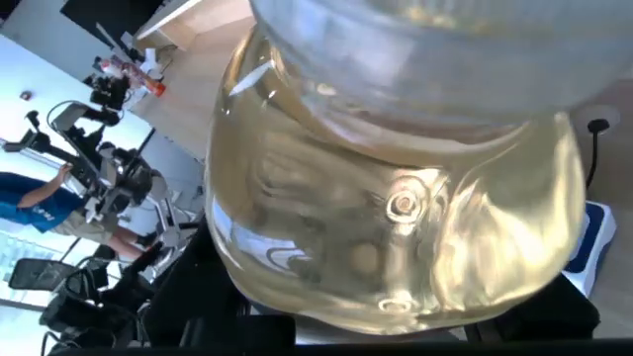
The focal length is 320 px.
Operator: Range to the surface at [113, 332]? Give it in inches.
Robot: ~20.4 inches
Operator: distance from the surface at [113, 332] to the surface at [81, 302]? Give it in inches.
Robot: ~2.8 inches
Operator: Who's closer to the camera, the surface at [591, 178] or the surface at [133, 313]?
Robot: the surface at [591, 178]
